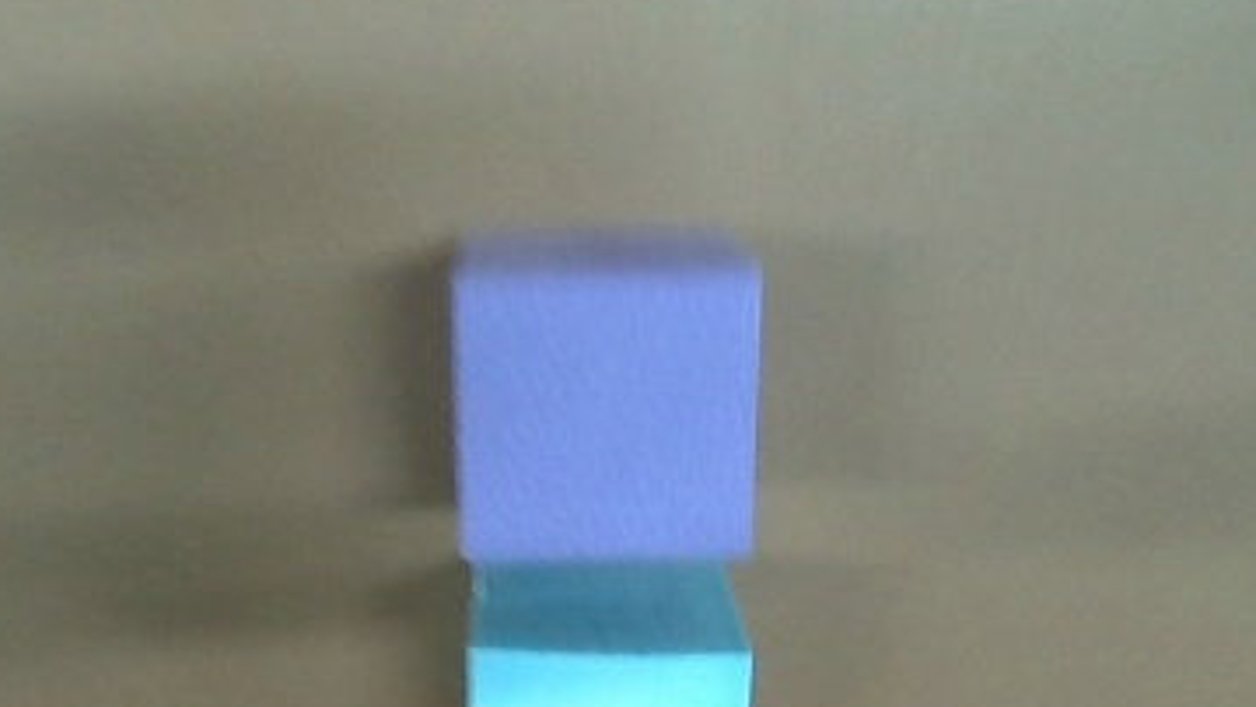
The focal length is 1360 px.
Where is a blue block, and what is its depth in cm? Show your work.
Position in the image: (607, 348)
Edges: (456, 397), (757, 397)
Apparent size = 757 − 456 = 301 px
True size ≈ 5.8 cm
Distance = focal length × true size / apparent size = 1360 × 5.8 / 301 = 26.2 cm
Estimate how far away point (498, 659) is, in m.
0.287
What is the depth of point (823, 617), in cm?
34.8
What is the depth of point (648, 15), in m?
0.295
